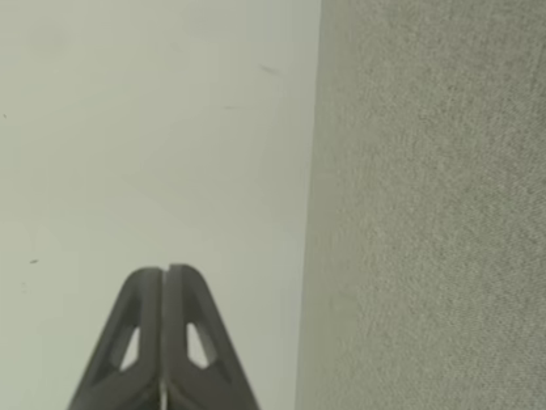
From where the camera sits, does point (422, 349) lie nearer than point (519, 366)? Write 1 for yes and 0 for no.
0
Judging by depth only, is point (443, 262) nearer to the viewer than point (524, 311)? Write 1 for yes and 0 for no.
0
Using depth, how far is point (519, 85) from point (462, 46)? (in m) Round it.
0.04m.
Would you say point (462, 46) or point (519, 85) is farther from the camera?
Point (462, 46).
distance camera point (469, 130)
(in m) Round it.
0.24m.
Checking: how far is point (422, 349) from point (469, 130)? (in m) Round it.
0.10m.
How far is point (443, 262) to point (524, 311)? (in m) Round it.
0.05m.
